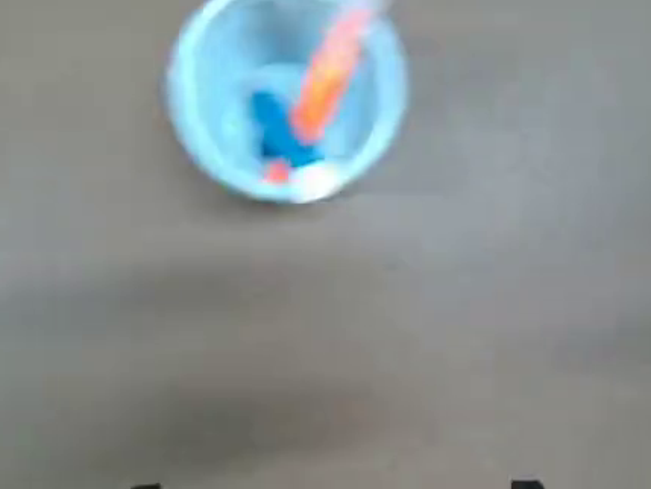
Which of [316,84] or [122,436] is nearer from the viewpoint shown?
[316,84]

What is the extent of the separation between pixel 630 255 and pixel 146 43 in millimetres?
307

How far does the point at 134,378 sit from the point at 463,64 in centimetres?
26.5

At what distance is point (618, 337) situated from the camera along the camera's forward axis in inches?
13.38

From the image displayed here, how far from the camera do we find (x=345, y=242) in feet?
1.128

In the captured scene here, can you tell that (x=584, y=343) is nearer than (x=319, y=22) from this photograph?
No

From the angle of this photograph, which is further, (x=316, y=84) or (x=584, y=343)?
(x=584, y=343)

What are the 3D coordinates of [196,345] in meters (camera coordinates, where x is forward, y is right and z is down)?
(0.348, -0.075, 0.059)

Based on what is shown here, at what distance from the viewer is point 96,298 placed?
13.74 inches

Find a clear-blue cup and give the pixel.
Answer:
[289, 82]

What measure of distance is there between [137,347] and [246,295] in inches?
2.77

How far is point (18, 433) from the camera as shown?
0.352 m

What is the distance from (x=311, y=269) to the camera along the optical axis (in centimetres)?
34.5

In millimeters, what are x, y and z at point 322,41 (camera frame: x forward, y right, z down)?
(265, -1, -89)

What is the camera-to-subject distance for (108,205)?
1.139 ft

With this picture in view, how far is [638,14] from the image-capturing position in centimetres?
33.5

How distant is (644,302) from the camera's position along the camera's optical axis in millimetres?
339

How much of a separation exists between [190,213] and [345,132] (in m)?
0.116
